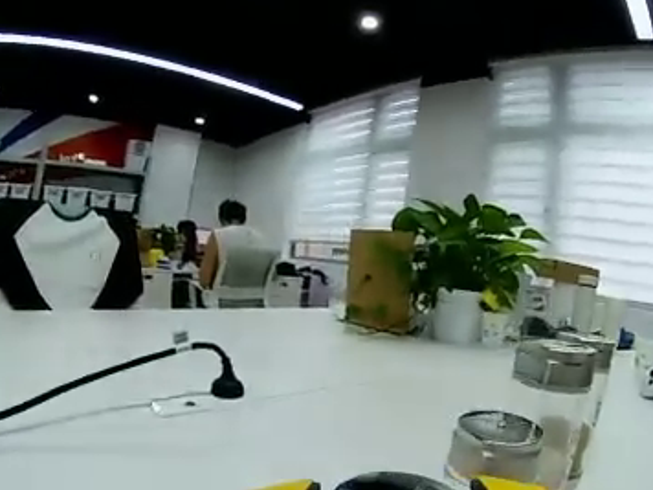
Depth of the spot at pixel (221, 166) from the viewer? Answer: 215.0 inches.
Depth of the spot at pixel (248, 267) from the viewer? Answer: 103.5 inches.
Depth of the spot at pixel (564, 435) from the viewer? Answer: 6.9 inches.
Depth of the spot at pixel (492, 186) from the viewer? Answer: 101.4 inches.
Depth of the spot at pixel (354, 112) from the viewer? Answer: 154.7 inches.
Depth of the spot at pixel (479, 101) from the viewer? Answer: 108.1 inches.
